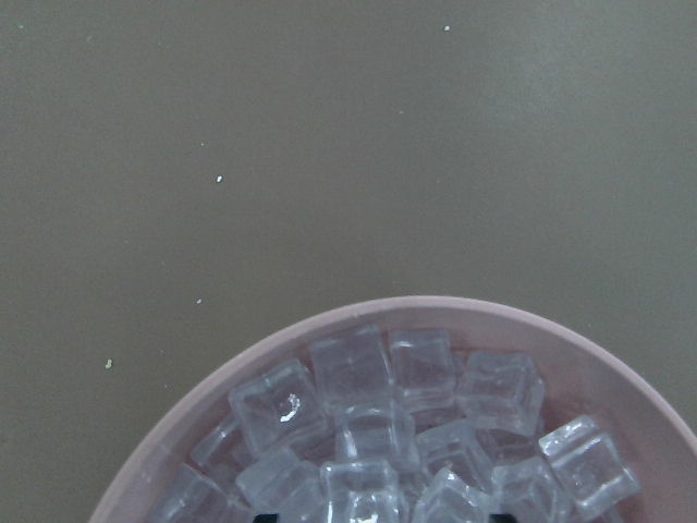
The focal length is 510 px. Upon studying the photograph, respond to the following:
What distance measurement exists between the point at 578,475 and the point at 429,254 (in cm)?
11.8

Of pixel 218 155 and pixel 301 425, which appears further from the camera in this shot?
pixel 218 155

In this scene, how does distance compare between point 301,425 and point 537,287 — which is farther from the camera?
point 537,287

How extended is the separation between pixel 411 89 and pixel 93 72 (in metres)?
0.160

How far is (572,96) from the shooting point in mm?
288

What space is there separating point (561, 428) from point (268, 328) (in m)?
0.129

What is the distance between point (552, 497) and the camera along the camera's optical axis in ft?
0.580

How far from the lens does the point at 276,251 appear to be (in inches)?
9.56

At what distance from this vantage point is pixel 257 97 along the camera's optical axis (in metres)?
0.257

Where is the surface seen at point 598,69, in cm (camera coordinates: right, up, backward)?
(14.5, 11.4, -29.5)

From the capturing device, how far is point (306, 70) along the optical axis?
265 millimetres

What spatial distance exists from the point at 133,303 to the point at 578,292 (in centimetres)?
22.0

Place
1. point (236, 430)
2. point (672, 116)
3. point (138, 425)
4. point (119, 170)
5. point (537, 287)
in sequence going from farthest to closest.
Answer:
point (672, 116), point (537, 287), point (119, 170), point (138, 425), point (236, 430)

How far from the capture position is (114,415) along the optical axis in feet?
0.712

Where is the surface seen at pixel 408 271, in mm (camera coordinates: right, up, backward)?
(30, -4, -252)

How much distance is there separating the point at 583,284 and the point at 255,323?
0.556 feet

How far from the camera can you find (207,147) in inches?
9.75

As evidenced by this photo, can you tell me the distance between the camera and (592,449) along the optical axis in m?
0.180

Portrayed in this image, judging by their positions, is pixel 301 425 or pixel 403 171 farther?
pixel 403 171

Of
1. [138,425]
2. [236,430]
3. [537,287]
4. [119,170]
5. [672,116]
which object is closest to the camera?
[236,430]

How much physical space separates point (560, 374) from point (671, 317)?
13.0cm

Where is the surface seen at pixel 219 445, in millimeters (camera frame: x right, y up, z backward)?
(-41, -58, -162)

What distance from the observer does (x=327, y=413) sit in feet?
0.548
